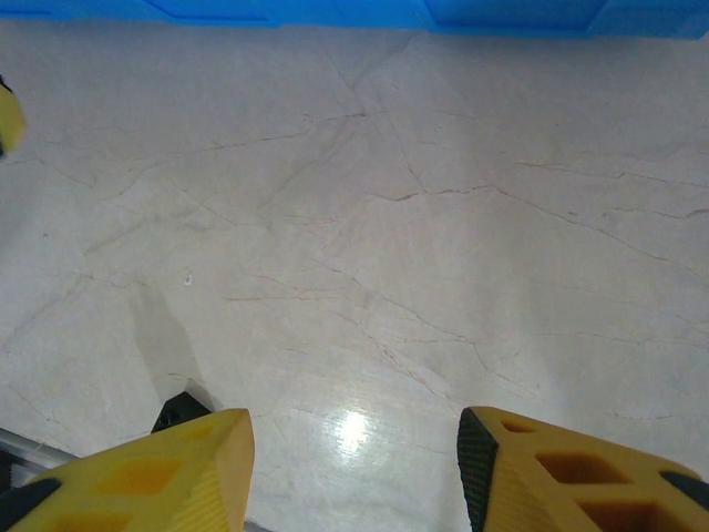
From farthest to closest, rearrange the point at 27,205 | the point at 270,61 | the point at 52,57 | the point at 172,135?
the point at 27,205 > the point at 52,57 > the point at 172,135 > the point at 270,61

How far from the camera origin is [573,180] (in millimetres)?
218

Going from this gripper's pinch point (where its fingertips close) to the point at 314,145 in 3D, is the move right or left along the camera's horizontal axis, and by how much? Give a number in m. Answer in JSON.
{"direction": "left", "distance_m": 0.023}

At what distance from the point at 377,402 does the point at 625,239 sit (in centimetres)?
16.1

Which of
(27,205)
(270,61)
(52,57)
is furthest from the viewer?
(27,205)

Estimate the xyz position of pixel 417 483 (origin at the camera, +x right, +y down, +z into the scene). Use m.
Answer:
(0.041, 0.130, 0.261)

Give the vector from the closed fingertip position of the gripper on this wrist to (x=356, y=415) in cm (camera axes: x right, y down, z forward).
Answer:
(0.3, 5.6, 17.6)

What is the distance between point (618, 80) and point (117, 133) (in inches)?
12.18

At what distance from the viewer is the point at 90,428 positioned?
0.34 metres

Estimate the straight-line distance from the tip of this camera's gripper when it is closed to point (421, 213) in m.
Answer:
0.17

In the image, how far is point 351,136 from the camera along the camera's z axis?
9.94 inches

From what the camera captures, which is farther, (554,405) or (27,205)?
(27,205)

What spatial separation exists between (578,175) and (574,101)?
0.120 ft

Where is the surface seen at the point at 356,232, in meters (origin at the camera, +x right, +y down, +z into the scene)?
(0.004, -0.021, 0.257)

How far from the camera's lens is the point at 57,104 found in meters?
0.32

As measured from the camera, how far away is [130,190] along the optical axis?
30.7 centimetres

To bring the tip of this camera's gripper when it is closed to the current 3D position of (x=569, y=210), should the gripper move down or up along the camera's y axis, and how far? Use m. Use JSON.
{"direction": "up", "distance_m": 0.064}

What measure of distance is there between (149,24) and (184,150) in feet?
0.29

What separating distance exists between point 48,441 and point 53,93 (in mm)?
280

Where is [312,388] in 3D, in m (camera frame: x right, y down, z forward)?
(-0.023, 0.077, 0.277)

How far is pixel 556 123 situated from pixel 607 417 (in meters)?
0.15

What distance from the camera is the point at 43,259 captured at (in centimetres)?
34.1

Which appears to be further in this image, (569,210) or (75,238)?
(75,238)

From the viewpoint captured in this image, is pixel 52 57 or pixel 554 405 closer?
pixel 554 405

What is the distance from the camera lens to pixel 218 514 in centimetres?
7.1

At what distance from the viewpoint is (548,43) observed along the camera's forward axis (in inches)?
8.49

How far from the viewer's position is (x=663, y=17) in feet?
0.58
